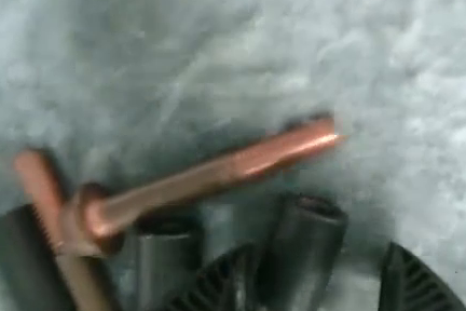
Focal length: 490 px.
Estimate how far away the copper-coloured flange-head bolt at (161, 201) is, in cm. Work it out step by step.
Physical size ≈ 6.2 cm
Opposite edges: (61, 229), (291, 165)
Size in pixels = √((291 - 61)² + (229 - 165)²) = 239 px
Distance from the camera = focal length × physical size / size in pixels = 490 × 6.2 / 239 = 12.7 cm
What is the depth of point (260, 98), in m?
0.123
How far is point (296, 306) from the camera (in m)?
0.112
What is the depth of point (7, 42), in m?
0.132
